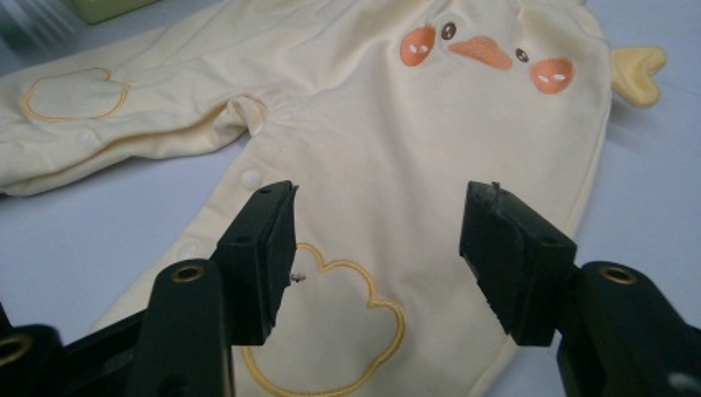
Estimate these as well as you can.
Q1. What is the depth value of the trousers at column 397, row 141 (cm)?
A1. 20.5 centimeters

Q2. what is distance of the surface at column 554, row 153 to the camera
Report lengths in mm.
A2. 196 millimeters

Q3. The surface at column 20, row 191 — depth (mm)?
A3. 189 millimeters

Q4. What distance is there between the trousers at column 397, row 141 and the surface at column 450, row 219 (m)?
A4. 0.058 meters

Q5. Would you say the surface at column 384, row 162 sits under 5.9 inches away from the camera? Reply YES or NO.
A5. NO

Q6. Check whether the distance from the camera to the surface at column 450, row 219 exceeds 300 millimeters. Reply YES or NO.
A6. NO

